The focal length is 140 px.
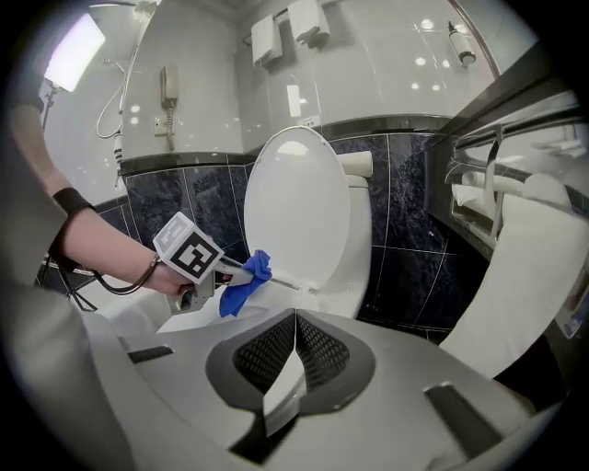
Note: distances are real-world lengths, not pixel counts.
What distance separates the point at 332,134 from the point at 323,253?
0.436 metres

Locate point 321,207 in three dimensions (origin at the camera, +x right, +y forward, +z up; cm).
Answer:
(6.0, 31.4, 7.6)

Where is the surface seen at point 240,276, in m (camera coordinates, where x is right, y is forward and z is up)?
(-0.112, 0.266, -0.074)

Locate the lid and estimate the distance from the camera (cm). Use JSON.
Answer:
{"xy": [295, 202], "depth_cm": 35.3}

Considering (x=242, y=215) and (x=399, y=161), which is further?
(x=242, y=215)

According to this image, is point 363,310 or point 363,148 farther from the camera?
point 363,310

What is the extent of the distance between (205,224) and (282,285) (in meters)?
0.468

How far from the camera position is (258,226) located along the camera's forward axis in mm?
441

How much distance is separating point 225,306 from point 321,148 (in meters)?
0.426

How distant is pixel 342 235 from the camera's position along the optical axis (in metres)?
0.293

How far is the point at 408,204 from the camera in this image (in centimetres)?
38.7

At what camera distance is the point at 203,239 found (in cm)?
17.3

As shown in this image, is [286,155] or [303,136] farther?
[286,155]

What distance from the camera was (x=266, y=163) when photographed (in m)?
0.391

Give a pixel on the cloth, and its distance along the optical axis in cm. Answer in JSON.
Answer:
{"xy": [244, 287], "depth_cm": 29.3}

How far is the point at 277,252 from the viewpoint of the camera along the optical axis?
0.409 m

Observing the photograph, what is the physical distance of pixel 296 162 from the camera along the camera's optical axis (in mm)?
336

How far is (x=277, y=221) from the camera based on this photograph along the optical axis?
396 mm

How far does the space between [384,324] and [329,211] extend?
0.672m
